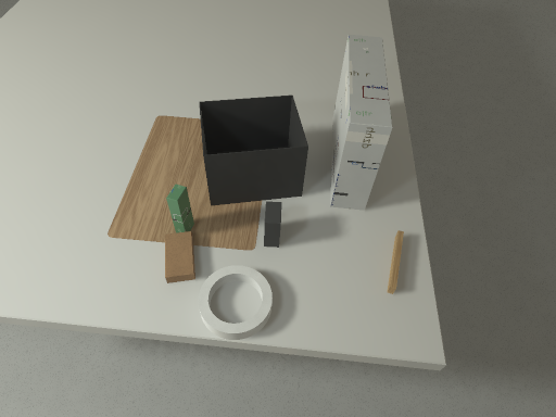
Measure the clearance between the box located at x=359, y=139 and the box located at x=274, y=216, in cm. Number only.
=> 9.9
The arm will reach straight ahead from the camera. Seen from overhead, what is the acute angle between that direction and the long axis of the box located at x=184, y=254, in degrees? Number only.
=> 13
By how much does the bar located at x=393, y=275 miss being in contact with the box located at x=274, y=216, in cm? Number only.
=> 17.7
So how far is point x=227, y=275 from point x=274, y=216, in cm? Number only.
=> 11.0
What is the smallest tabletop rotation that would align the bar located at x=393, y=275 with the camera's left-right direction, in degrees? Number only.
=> 73
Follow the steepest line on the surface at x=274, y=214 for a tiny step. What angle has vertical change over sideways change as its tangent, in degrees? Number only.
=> 0
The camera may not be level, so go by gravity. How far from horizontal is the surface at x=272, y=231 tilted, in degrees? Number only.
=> 90
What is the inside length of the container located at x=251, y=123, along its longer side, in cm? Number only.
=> 15.8
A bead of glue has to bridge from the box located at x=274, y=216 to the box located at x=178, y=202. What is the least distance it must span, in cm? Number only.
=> 11.8
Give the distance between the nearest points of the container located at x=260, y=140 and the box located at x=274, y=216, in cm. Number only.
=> 5.5
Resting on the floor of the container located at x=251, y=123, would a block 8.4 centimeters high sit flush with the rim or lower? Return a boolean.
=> true
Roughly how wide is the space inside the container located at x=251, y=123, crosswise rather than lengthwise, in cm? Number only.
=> 12.7
